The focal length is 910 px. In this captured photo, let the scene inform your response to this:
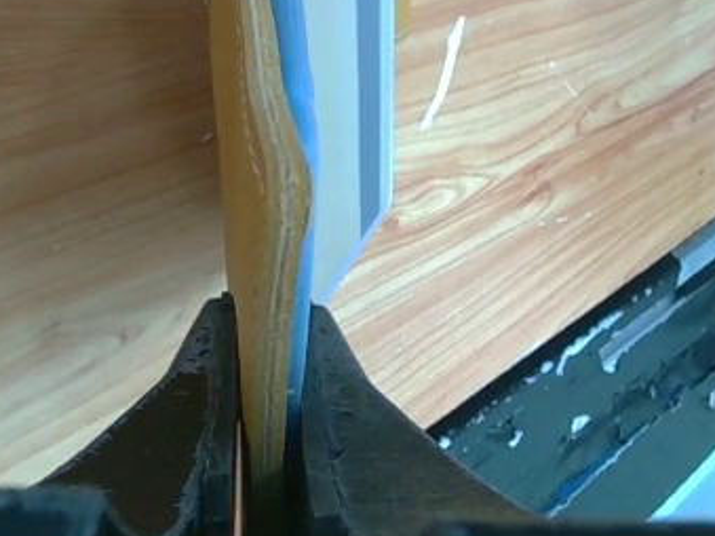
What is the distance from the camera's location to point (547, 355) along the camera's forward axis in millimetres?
343

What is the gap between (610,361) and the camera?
14.73 inches

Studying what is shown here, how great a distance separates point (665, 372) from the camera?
41.4 cm

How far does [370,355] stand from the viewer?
0.267 meters

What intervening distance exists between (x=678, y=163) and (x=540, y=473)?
0.134 meters

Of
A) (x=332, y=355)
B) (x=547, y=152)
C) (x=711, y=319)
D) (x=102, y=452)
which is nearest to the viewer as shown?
(x=102, y=452)

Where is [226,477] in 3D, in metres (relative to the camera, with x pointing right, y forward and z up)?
(-0.012, 0.084, -0.019)

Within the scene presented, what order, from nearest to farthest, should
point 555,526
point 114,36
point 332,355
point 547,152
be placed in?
point 555,526, point 332,355, point 114,36, point 547,152

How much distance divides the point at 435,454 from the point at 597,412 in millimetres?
302

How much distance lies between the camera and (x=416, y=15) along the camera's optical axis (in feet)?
0.799

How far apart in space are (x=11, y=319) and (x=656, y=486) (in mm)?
331

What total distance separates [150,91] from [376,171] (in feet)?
0.180

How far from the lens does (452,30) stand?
0.838ft

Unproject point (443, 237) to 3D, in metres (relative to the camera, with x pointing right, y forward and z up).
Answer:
(0.025, 0.276, 0.009)

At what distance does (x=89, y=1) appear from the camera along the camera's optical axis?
17.5cm

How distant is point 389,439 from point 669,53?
0.293 m

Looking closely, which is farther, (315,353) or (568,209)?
(568,209)

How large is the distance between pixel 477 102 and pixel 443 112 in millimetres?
15

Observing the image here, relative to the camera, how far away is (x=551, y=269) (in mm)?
325

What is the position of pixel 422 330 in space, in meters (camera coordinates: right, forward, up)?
(0.019, 0.281, -0.019)

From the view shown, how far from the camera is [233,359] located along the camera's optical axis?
0.114 m

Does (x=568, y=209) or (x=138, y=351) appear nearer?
(x=138, y=351)
